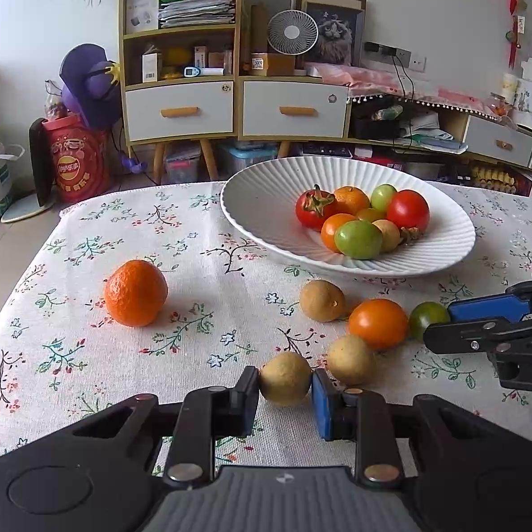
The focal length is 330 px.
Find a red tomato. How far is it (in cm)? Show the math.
Location: (315, 207)
Edges: (301, 223), (328, 192)
Size in pixels = sqrt((328 - 301)^2 + (223 - 192)^2) = 41 px
Actual size: about 3.4 cm
Distance = focal length * actual size / size in pixels = 330 * 3.4 / 41 = 27.4 cm
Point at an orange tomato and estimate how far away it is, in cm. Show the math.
Location: (379, 323)
Edges: (357, 307), (403, 340)
Size in pixels = sqrt((403 - 357)^2 + (340 - 307)^2) = 57 px
Actual size: about 3.3 cm
Distance = focal length * actual size / size in pixels = 330 * 3.3 / 57 = 19.1 cm
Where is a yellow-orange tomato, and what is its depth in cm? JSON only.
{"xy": [335, 221], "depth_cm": 24.3}
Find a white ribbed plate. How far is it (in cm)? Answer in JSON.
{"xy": [258, 199], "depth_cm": 27.5}
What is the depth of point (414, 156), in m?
1.188
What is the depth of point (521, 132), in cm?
111.3
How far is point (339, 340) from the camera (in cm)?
17.5
